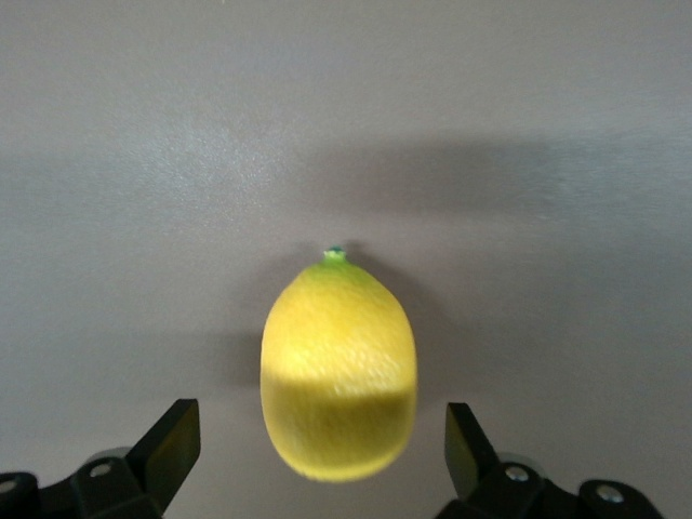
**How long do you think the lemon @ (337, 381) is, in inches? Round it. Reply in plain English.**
Based on the photo, the length of the lemon @ (337, 381) is estimated at 4 inches.

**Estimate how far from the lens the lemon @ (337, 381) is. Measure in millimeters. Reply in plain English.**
The estimated depth of the lemon @ (337, 381) from the camera is 146 millimeters.

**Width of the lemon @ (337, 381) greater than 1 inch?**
yes

